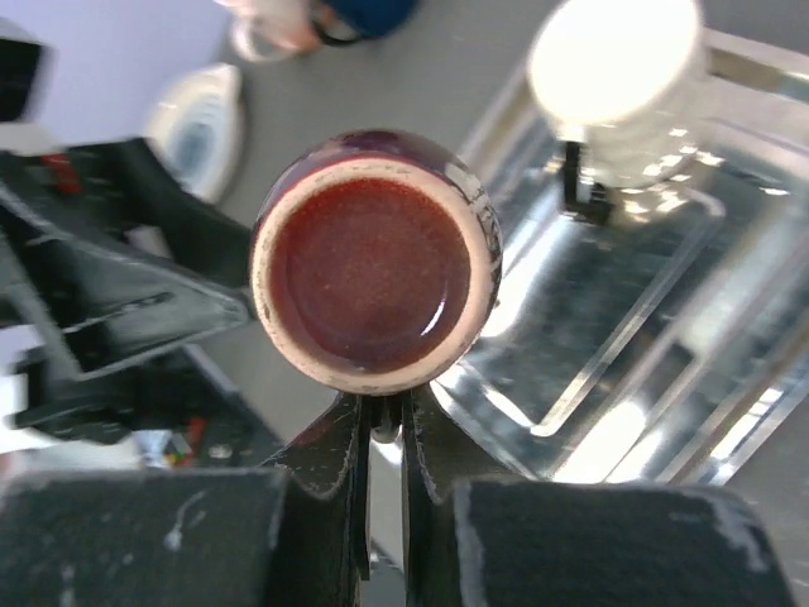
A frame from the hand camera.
I want to know how far the mug seen at (374,258) is from the camera. Answer: 0.085 m.
Before I do anything, I need to know how wide the mug seen at (374,258) is. Answer: 0.043 m.
If I'm looking through this camera, how far away is the shiny silver metal tray? Answer: 0.295 m.
